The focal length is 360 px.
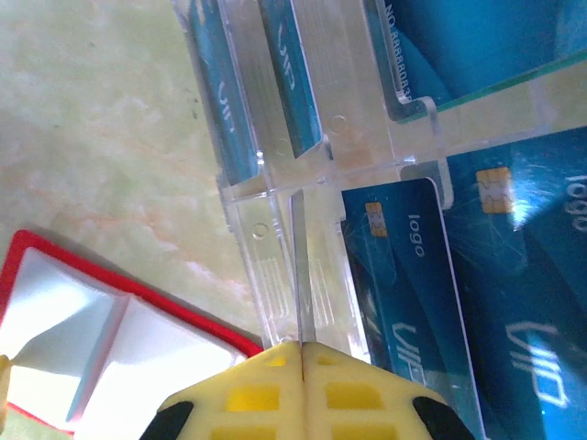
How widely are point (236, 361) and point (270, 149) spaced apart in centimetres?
11.2

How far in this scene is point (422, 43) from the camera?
0.09 meters

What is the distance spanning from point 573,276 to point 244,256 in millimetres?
144

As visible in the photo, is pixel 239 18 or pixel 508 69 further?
pixel 239 18

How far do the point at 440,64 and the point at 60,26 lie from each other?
0.20m

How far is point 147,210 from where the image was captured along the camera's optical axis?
0.633ft

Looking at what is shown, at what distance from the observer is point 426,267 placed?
0.10 meters

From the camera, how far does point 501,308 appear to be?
0.09 meters

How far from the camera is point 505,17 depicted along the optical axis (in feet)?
0.24

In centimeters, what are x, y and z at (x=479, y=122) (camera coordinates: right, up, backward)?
(4.3, 2.3, -8.3)

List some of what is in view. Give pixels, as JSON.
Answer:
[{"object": "thin edge-on card", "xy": [299, 266]}, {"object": "clear acrylic stand", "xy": [266, 238]}]

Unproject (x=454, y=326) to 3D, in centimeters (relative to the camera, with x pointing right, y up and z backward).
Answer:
(4.2, -2.8, -9.5)

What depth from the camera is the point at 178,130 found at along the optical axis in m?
0.19

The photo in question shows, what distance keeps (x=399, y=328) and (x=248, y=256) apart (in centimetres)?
9.8

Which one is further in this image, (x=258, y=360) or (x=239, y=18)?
(x=239, y=18)

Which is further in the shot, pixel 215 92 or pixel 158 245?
pixel 158 245

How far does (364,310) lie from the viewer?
128mm

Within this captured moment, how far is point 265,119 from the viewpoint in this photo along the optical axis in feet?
0.57
